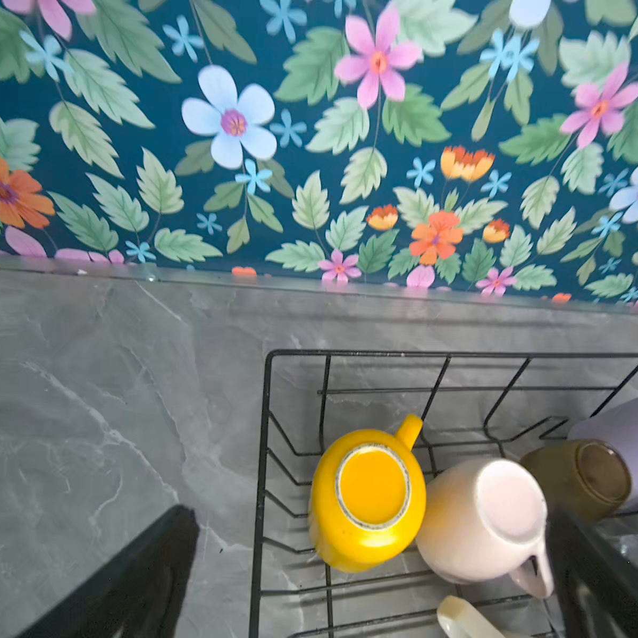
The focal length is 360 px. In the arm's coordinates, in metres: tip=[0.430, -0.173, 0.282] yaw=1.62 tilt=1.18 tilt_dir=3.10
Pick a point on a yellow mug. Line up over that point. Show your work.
Yellow mug: at (366, 510)
Where the gripper would land: (301, 608)
Offset right in the image ≈ 0.028 m
Offset up in the image ≈ 0.041 m
Image right, in the arm's axes = (cos(yaw), sin(yaw)) = (cos(1.62), sin(1.62)) = (-0.049, 0.999)
Image up, in the arm's axes = (-sin(yaw), cos(yaw)) = (-0.999, -0.049)
Move = offset right × image right + offset up × image up = 0.028 × (-0.049, 0.999) + 0.041 × (-0.999, -0.049) = (-0.042, 0.026) m
Target = tip + move = (0.430, -0.173) + (-0.042, 0.026) = (0.388, -0.147) m
Length of the move = √((-0.042)² + 0.026²) = 0.049 m
Lined up before moving (within 0.02 m)? 0.049 ≥ 0.02, so no
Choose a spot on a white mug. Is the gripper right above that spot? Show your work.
White mug: at (483, 528)
Where the gripper would land: (301, 608)
Offset right in the image ≈ 0.107 m
Offset up in the image ≈ 0.033 m
Image right, in the arm's axes = (cos(yaw), sin(yaw)) = (cos(1.62), sin(1.62)) = (-0.049, 0.999)
Image up, in the arm's axes = (-sin(yaw), cos(yaw)) = (-0.999, -0.049)
Move = offset right × image right + offset up × image up = 0.107 × (-0.049, 0.999) + 0.033 × (-0.999, -0.049) = (-0.038, 0.105) m
Target = tip + move = (0.430, -0.173) + (-0.038, 0.105) = (0.392, -0.068) m
Length of the move = √((-0.038)² + 0.105²) = 0.112 m
Lined up (within 0.02 m)? 0.112 ≥ 0.02, so no
